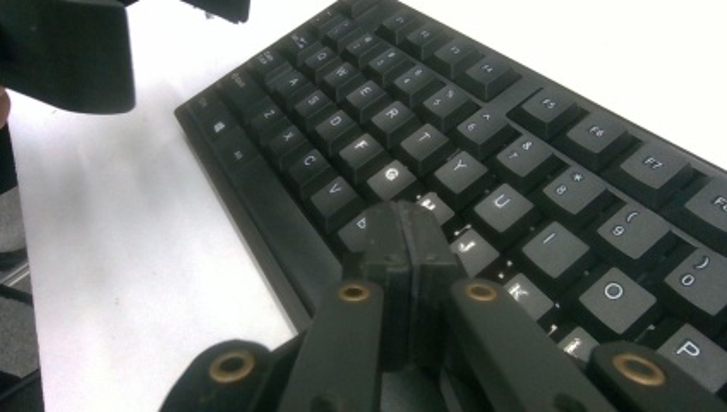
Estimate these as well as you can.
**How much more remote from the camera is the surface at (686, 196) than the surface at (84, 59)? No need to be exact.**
~0.04 m

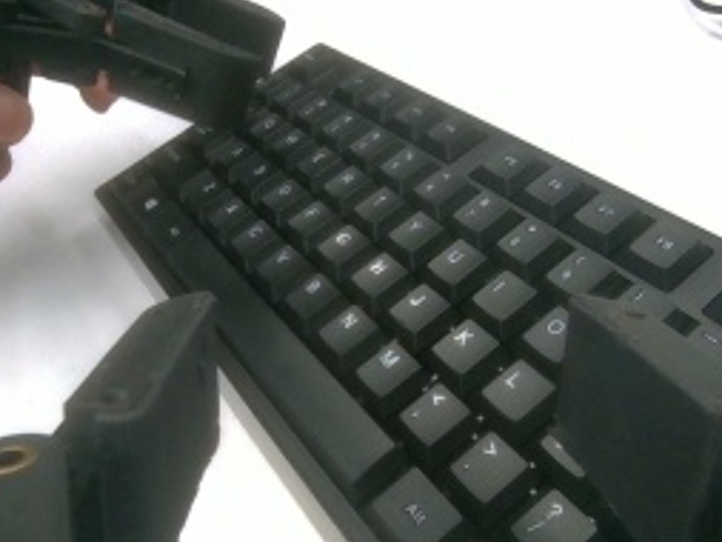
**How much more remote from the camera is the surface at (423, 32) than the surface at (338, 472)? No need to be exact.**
~0.17 m

